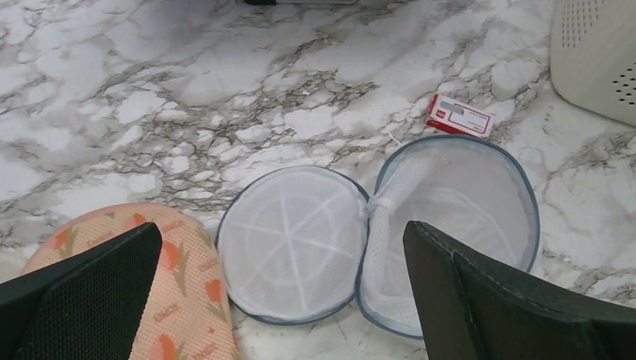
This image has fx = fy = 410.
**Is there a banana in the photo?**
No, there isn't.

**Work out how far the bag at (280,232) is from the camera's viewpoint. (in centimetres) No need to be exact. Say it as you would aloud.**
Thirty-nine centimetres

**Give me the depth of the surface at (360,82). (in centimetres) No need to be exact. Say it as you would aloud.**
Fifty centimetres

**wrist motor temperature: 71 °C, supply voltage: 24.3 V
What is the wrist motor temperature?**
The wrist motor temperature is 71 °C.

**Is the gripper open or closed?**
The gripper is open, with its fingers apart.

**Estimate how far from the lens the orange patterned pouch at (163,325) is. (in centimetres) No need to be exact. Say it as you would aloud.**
Thirty-three centimetres

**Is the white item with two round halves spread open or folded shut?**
Spread open.

